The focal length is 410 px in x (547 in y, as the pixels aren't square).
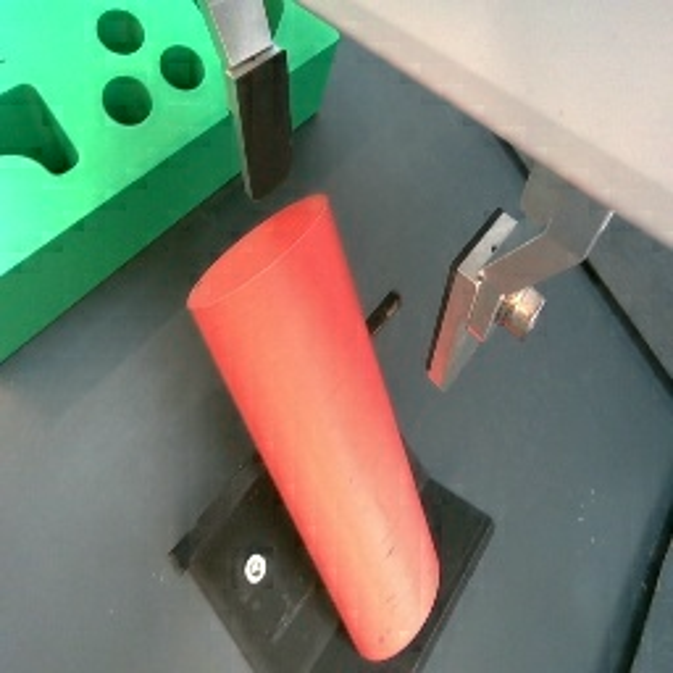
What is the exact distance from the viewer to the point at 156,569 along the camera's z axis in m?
0.194

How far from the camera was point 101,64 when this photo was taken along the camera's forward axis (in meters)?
0.195

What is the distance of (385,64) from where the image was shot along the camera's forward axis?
0.324m

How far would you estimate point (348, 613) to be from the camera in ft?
0.584

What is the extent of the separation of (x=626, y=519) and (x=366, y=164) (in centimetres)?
26.4

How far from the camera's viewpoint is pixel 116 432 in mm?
203

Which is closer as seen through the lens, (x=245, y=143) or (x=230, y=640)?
(x=245, y=143)

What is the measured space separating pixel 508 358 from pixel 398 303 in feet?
0.476

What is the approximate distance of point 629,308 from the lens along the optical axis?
32.5cm

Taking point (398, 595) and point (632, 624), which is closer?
point (398, 595)

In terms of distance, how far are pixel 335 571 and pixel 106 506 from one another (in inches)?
4.43

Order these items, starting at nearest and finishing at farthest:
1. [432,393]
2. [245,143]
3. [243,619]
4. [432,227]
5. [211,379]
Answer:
[245,143] → [243,619] → [211,379] → [432,393] → [432,227]

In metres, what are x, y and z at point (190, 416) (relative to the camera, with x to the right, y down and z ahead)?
(-0.073, 0.032, 0.216)

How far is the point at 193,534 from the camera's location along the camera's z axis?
0.464 feet

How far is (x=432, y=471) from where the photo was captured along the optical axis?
25.0cm

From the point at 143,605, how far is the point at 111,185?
0.476 feet

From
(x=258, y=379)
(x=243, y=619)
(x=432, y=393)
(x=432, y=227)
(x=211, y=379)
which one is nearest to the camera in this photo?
(x=258, y=379)

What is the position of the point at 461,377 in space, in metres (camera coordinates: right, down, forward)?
(0.088, 0.020, 0.272)

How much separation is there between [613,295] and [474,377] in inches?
5.84

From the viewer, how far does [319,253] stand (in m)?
0.127

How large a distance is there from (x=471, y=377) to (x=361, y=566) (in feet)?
0.484

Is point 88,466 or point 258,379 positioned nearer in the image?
point 258,379

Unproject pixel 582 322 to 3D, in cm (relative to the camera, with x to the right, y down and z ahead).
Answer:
(20.0, -0.8, 32.0)
